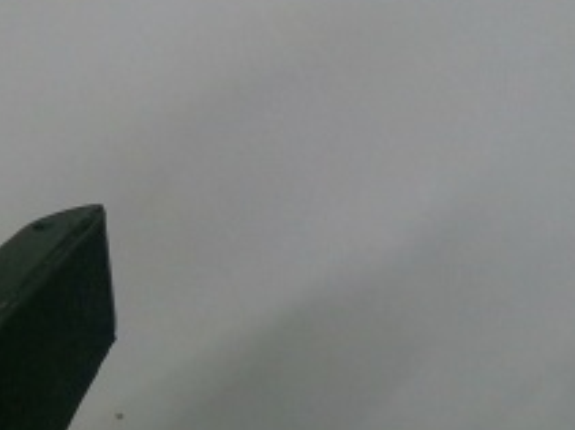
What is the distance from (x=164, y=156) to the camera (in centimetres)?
16.5

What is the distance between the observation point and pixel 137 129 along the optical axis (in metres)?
0.169

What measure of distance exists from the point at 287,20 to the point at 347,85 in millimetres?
33

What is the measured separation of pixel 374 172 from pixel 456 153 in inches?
0.92

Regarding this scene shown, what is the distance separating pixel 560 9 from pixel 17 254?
0.175 meters

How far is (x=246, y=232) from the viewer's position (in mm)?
152

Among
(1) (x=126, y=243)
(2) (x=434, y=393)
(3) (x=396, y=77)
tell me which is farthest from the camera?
(3) (x=396, y=77)

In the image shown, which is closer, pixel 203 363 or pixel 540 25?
pixel 203 363

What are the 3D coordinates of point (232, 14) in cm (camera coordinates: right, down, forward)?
(-1.8, -6.5, 18.8)

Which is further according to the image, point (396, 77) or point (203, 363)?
point (396, 77)

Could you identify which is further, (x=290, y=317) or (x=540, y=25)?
(x=540, y=25)

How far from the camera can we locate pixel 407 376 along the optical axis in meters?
0.133

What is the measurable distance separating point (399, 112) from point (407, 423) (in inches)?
3.30

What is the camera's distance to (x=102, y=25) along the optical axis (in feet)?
0.622

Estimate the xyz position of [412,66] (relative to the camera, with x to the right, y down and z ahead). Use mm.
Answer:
(37, -44, 175)

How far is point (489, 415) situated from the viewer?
129 millimetres

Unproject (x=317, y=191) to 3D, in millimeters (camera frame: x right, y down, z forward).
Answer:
(8, -6, 157)

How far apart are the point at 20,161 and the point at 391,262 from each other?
0.106m

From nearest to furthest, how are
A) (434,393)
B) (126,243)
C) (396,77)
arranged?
(434,393) < (126,243) < (396,77)

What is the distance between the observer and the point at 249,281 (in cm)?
14.6

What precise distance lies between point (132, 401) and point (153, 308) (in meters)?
0.022

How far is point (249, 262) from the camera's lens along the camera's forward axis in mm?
148

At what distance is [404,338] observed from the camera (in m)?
0.137
